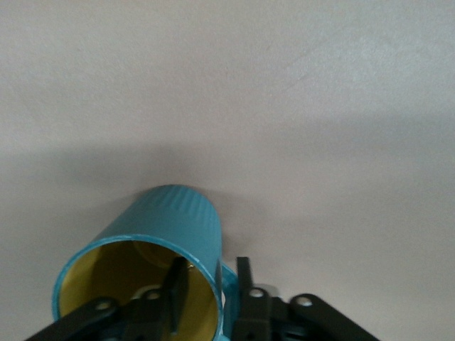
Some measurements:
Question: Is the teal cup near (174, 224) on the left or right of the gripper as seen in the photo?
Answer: With respect to the fingers, the teal cup near (174, 224) is located on the left.

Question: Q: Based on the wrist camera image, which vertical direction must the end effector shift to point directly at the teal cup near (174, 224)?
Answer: In the gripper's camera frame, the direction toward the teal cup near (174, 224) is up.

